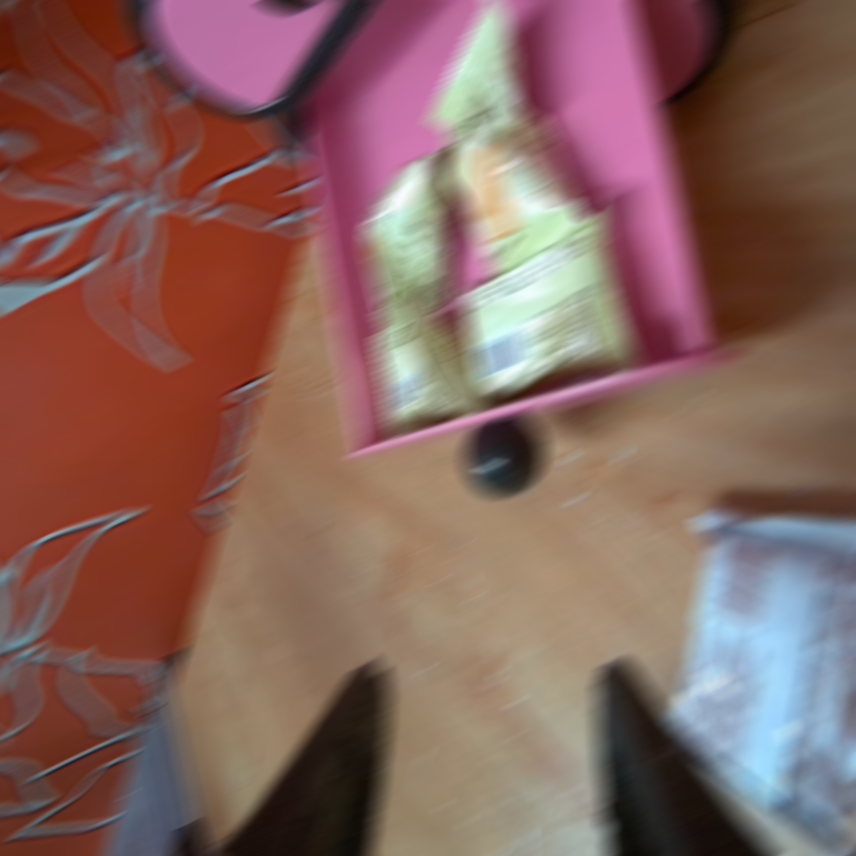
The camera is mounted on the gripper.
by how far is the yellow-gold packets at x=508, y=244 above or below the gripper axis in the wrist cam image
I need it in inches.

Up: 2.4in

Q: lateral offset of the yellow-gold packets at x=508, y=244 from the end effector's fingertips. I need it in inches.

Right: 0.2in

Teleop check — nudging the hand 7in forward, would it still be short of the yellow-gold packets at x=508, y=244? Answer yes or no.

No

